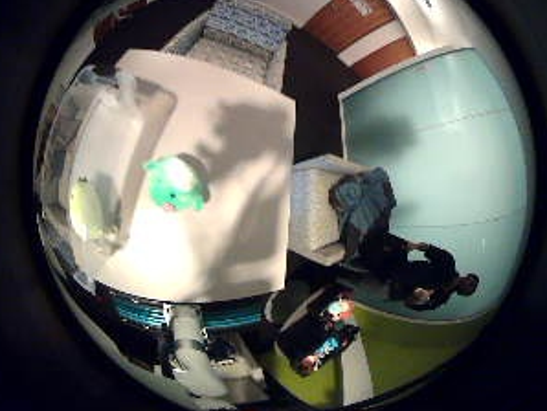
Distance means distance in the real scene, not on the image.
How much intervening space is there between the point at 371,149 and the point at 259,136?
1944mm

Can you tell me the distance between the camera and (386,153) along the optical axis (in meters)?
1.401

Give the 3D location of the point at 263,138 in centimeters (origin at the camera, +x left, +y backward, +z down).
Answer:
(3.9, -45.1, -23.5)

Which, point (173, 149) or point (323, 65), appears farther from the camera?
point (323, 65)

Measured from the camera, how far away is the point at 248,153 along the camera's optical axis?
16.89 inches

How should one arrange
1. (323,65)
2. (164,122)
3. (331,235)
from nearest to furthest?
(164,122) → (331,235) → (323,65)

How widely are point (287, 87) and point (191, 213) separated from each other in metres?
1.970

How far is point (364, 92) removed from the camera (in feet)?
4.919

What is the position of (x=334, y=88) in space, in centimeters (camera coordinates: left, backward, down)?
(-123.3, -196.2, -229.8)

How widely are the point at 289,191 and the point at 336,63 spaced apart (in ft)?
13.764

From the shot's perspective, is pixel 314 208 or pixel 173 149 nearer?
pixel 173 149

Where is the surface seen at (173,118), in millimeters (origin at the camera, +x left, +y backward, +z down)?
(304, -299, -237)

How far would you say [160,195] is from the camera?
25.2cm

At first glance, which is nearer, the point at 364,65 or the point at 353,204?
the point at 353,204

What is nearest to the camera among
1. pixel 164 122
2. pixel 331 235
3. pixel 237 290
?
pixel 164 122

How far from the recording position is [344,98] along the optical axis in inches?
73.47

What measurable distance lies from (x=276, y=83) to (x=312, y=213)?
950 mm

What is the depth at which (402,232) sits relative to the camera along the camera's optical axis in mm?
1258

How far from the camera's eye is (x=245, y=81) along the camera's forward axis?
1.277 ft

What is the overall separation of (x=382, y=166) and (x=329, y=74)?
2.295 meters

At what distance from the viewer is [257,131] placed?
1.438 feet

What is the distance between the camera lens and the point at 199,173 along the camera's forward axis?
1.182 ft

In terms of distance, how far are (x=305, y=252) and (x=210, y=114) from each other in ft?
3.575
